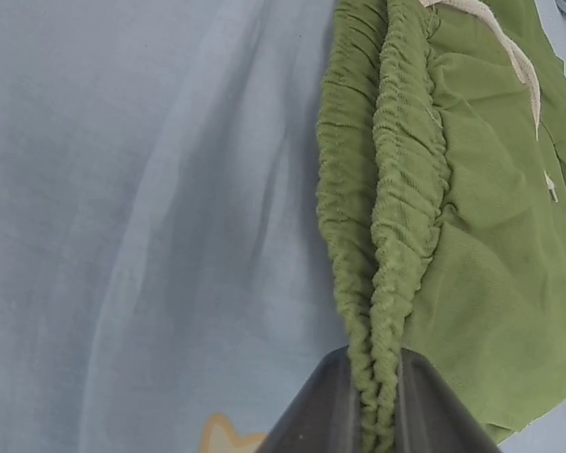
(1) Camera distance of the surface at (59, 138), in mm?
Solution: Close to 80 mm.
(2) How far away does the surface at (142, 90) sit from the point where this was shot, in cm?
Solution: Maybe 9.0 cm.
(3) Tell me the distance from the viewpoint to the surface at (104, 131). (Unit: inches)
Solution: Depth: 3.4 in.
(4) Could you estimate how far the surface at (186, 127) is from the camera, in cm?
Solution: About 9.7 cm from the camera.
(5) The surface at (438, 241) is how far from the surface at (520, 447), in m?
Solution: roughly 0.258 m
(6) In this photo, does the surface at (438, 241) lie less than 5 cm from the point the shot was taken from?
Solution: Nope
